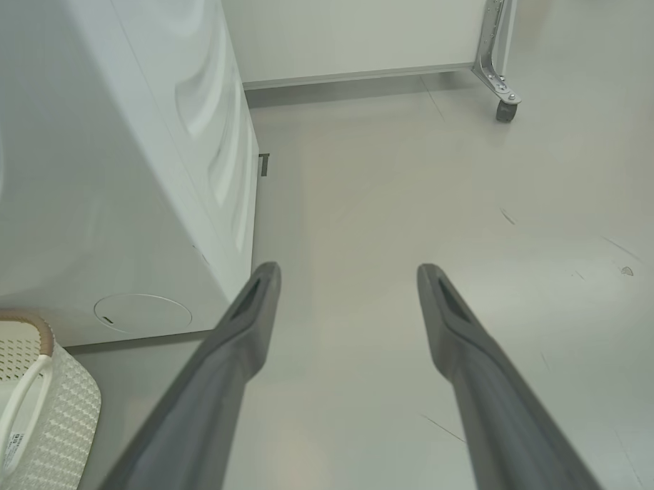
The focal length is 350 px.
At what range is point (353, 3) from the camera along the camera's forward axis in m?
0.76

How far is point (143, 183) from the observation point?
0.28 meters

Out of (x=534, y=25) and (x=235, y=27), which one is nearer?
(x=235, y=27)

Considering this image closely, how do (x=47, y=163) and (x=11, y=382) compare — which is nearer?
(x=47, y=163)

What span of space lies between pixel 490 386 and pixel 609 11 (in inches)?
75.95

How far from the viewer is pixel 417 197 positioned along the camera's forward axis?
68.3cm

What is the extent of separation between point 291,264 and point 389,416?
276 millimetres

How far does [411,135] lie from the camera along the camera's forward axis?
32.37 inches

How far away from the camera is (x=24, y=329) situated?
0.39 metres

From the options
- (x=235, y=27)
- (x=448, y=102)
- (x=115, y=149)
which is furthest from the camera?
(x=448, y=102)

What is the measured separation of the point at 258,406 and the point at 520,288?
417 millimetres

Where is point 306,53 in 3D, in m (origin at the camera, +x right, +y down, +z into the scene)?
(-0.048, -0.457, 0.826)

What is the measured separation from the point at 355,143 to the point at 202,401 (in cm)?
80.2

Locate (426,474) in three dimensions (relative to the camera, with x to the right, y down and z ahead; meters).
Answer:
(0.109, 0.250, 0.377)

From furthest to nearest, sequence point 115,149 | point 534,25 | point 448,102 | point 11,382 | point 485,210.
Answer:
point 534,25, point 448,102, point 485,210, point 11,382, point 115,149

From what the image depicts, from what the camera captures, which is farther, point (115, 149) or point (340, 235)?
point (340, 235)

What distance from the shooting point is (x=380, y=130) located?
33.29 inches

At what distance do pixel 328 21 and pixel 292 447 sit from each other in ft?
2.73

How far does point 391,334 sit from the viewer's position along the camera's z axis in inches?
19.43

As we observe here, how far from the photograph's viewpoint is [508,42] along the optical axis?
87.2 centimetres

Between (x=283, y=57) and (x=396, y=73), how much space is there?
29.2 centimetres

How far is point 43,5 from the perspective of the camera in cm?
18.5

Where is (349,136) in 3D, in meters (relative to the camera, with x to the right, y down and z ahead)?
(0.055, -0.259, 0.837)
